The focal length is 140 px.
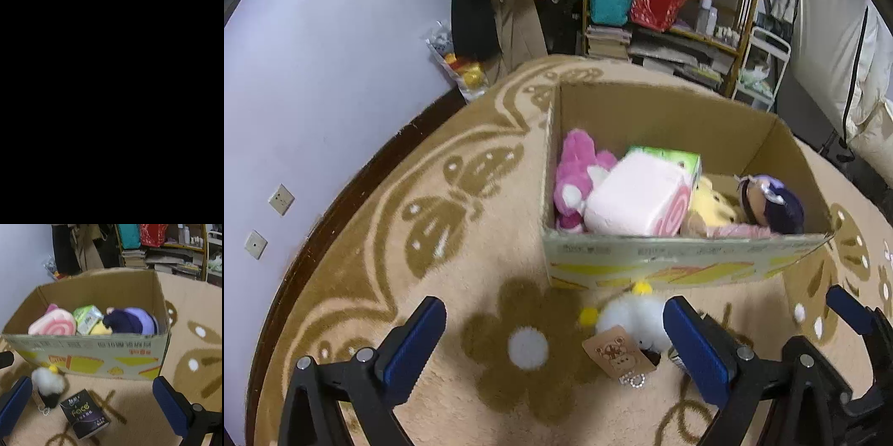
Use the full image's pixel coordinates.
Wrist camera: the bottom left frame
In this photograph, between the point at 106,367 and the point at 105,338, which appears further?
the point at 106,367

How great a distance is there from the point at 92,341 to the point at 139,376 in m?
0.10

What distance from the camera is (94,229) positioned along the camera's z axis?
917 mm

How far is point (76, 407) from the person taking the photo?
0.18 m

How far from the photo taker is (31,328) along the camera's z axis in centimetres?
21.2

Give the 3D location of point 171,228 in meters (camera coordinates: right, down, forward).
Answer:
(0.498, -0.808, 0.809)

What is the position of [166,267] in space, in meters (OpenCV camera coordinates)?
(0.450, -0.523, 0.972)

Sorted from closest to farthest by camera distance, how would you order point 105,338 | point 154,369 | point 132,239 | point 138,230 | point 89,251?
point 105,338, point 154,369, point 138,230, point 132,239, point 89,251

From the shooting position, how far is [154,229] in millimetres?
734

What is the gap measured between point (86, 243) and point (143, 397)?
1156mm

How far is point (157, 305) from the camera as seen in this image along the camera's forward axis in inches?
8.20

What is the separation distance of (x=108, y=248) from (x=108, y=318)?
45.94 inches

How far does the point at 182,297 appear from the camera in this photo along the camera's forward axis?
1.126 ft

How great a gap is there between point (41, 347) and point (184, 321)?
28.0 centimetres

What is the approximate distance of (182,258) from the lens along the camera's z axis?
0.90 m

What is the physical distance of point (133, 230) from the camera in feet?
2.67

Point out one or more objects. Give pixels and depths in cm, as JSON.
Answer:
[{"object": "small white fluffy toy", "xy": [48, 381], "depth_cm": 18.8}, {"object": "dark tissue pack", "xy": [84, 414], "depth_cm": 16.9}, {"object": "pink swirl cushion", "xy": [52, 325], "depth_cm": 20.0}, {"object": "cardboard box", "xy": [88, 353], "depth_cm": 17.2}, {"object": "green tissue pack", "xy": [87, 317], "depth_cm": 23.9}, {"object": "purple-haired doll", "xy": [130, 321], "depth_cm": 15.7}]

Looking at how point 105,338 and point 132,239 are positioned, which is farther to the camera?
point 132,239
